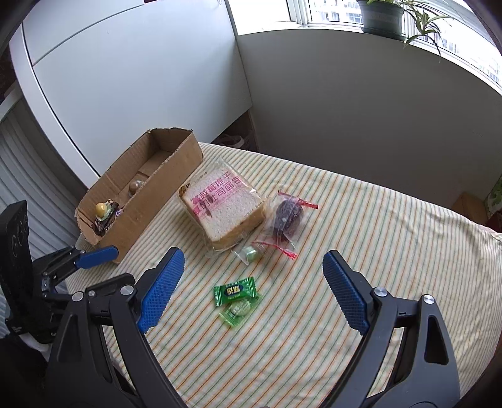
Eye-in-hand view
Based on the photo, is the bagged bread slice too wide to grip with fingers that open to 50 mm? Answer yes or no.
yes
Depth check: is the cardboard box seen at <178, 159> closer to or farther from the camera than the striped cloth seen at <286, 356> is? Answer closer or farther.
farther
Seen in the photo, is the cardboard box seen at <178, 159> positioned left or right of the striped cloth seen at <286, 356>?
left
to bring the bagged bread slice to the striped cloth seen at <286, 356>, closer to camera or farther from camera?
closer
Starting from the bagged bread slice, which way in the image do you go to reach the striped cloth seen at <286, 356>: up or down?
down
